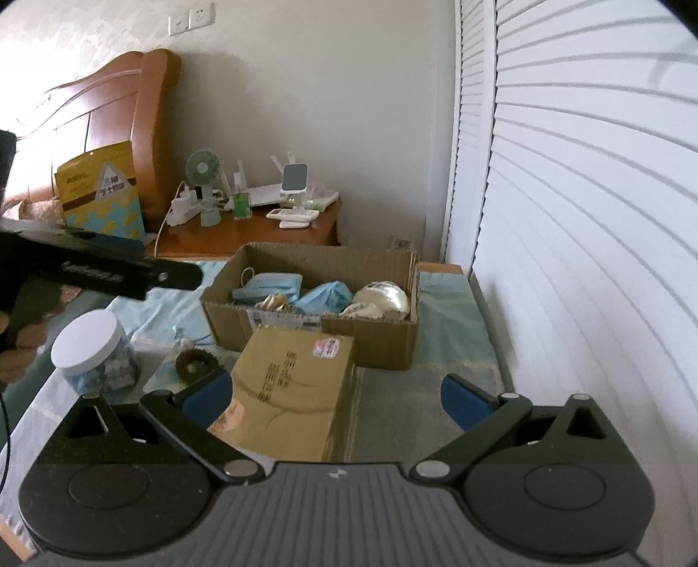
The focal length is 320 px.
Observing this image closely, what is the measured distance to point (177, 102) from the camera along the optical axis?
842 millimetres

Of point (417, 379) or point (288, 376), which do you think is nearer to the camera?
point (288, 376)

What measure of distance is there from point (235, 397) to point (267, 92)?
92.7 cm

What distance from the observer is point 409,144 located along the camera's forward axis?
33.87 inches

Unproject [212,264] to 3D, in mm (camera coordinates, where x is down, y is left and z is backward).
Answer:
(-59, 213, -523)

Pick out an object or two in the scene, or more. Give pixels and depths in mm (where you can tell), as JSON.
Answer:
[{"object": "cardboard box", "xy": [375, 340], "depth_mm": 299}, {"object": "wooden nightstand", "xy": [258, 235]}, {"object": "white lid", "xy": [90, 353], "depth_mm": 255}, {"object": "grey-green bedcover", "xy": [427, 419], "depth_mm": 268}, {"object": "dark ring-shaped scrunchie", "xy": [196, 365]}, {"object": "small fan", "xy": [203, 171], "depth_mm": 766}]

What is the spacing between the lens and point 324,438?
0.203 metres

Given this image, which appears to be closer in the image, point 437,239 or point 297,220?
point 297,220

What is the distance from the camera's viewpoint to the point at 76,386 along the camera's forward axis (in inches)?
10.35

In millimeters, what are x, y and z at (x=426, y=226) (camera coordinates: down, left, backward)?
(-234, -283, -990)

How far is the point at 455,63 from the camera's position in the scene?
67.5cm

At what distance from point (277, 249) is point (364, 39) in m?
0.740

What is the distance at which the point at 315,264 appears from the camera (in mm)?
418

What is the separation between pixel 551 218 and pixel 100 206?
996mm

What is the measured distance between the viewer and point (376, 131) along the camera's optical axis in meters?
0.856

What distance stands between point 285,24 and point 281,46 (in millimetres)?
74

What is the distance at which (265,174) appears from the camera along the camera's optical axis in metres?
0.972
